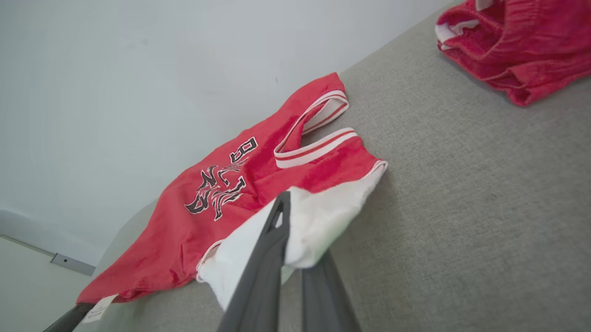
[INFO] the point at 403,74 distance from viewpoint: 25 cm
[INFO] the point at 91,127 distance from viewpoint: 64 cm
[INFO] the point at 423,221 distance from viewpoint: 14 cm
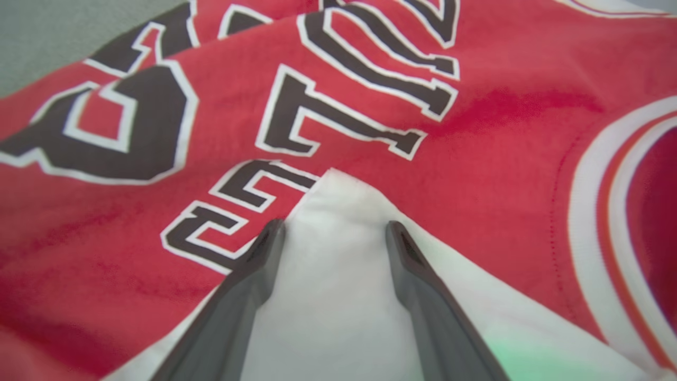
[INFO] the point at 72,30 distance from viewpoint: 15 cm
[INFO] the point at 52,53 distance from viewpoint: 15 cm
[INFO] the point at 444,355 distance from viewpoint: 6 cm
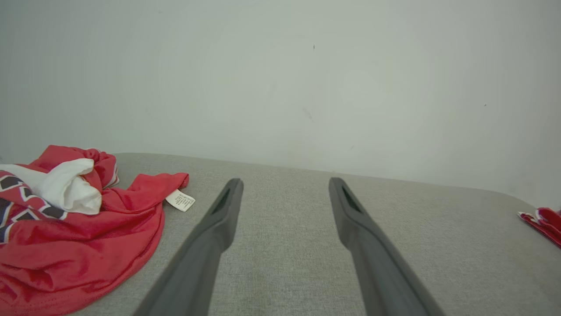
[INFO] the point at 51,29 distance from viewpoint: 46 cm
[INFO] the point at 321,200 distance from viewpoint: 34 cm
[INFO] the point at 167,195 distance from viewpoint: 26 cm
